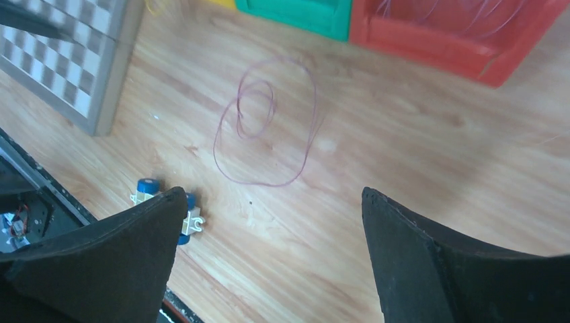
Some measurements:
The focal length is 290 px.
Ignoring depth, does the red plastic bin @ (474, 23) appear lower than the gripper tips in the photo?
no

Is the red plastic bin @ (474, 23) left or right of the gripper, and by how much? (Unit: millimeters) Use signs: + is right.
161

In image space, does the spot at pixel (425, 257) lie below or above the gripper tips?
below

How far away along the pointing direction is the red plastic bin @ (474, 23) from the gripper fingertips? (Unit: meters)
0.15

